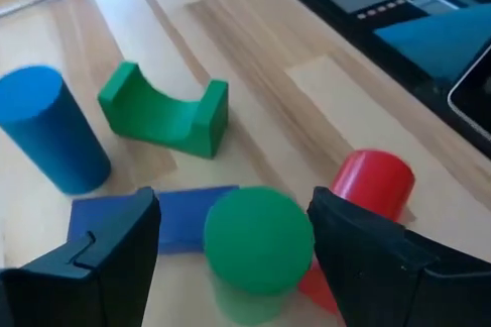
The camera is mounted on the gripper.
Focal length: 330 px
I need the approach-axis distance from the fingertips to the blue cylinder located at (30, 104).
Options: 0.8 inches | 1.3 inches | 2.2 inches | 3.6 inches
0.8 inches
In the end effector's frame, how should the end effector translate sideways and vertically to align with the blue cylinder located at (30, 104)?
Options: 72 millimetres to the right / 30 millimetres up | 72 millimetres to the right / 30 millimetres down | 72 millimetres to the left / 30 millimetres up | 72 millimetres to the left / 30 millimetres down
72 millimetres to the left / 30 millimetres up
